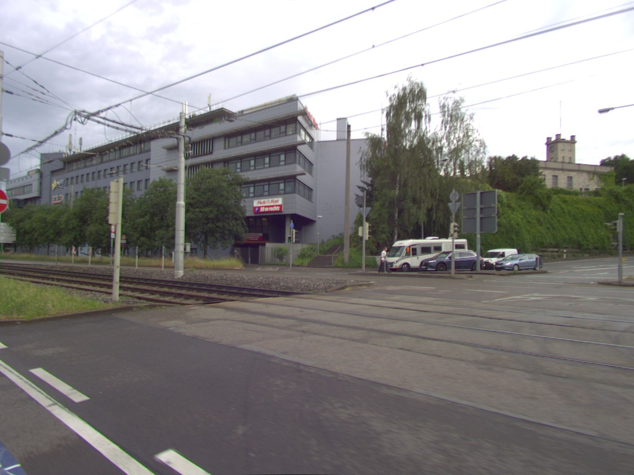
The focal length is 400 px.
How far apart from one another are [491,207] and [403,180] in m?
12.9

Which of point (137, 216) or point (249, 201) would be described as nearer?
point (137, 216)

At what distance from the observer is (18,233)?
74814 mm

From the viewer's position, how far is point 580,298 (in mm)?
13161

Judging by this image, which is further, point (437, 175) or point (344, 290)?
point (437, 175)

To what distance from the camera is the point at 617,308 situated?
10737 millimetres

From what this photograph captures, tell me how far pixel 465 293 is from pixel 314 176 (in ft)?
145

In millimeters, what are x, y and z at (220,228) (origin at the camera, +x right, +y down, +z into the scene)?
(-9879, -861, 39597)

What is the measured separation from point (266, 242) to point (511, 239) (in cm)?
3102

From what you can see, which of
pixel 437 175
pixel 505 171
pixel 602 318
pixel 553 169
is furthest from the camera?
pixel 553 169

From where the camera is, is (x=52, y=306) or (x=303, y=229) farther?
(x=303, y=229)

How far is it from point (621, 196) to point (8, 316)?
74086 millimetres

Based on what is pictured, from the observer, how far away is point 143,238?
46.2 m

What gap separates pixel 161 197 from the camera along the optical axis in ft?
146

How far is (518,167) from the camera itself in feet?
201

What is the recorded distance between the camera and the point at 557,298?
43.5ft

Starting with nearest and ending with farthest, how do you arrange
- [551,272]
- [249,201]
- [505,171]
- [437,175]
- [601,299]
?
1. [601,299]
2. [551,272]
3. [437,175]
4. [249,201]
5. [505,171]

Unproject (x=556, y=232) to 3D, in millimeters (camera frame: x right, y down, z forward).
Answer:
(30515, -669, 52423)

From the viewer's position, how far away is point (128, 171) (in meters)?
72.5

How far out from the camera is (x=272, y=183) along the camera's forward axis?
4930cm

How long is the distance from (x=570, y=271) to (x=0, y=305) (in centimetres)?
3782

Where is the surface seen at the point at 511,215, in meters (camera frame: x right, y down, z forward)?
(23.65, -2.61, 49.70)

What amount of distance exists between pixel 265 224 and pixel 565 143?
205ft
